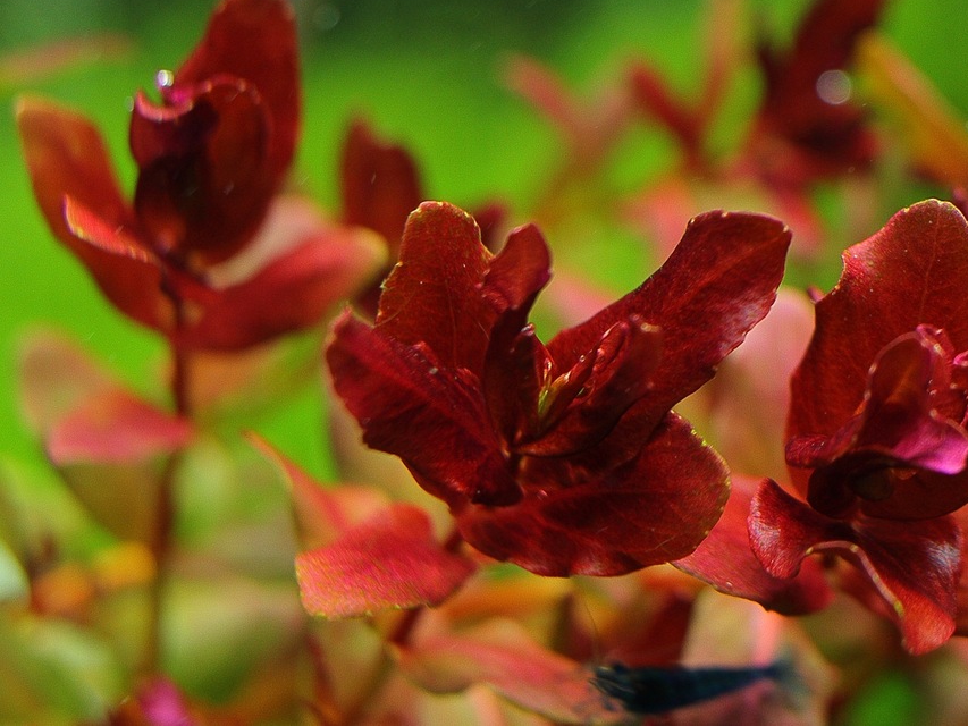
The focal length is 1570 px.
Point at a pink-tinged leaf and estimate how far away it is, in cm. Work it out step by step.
Pixel: (609, 512)
Opposite edges: (472, 543), (727, 479)
Size in the image = sqrt((727 - 472)^2 + (543 - 479)^2) = 263 px
Physical size ≈ 2.3 cm
Depth = focal length * physical size / size in the image = 1570 * 2.3 / 263 = 13.7 cm
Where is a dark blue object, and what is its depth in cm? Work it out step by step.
Pixel: (679, 683)
Opposite edges: (599, 690), (792, 674)
Size in the image = sqrt((792 - 599)^2 + (690 - 674)^2) = 194 px
Physical size ≈ 2.0 cm
Depth = focal length * physical size / size in the image = 1570 * 2.0 / 194 = 16.2 cm
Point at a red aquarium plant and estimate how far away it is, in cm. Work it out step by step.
Pixel: (557, 398)
Opposite edges: (337, 388), (696, 388)
Size in the image = 696 - 337 = 359 px
Physical size ≈ 3.0 cm
Depth = focal length * physical size / size in the image = 1570 * 3.0 / 359 = 13.1 cm
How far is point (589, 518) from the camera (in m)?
0.14
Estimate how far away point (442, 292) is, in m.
0.13
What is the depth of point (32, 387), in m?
0.21
